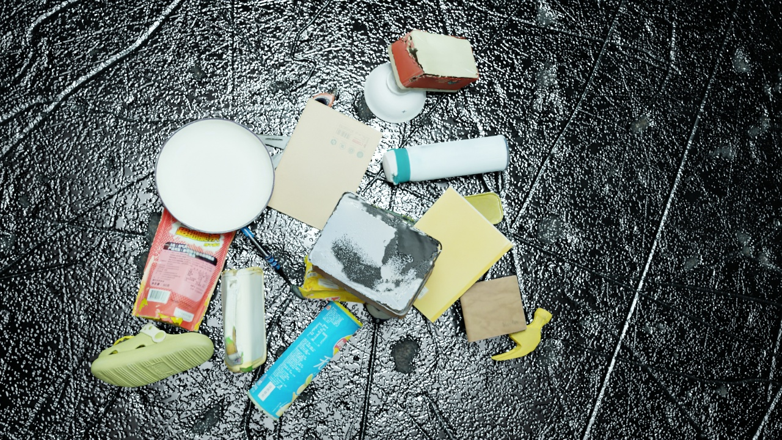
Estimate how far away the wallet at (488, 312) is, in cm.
99.2
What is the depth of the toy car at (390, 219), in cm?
100.8
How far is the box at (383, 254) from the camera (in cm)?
90.9
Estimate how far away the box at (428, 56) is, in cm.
99.3
